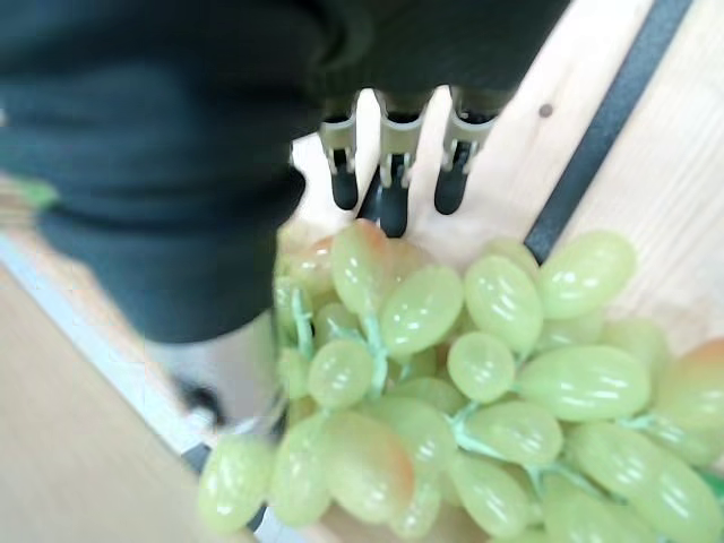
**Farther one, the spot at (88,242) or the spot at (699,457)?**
The spot at (699,457)

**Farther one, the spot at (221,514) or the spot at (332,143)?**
The spot at (332,143)

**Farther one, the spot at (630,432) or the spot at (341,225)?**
The spot at (341,225)

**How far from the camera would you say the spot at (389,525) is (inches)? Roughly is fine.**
4 in

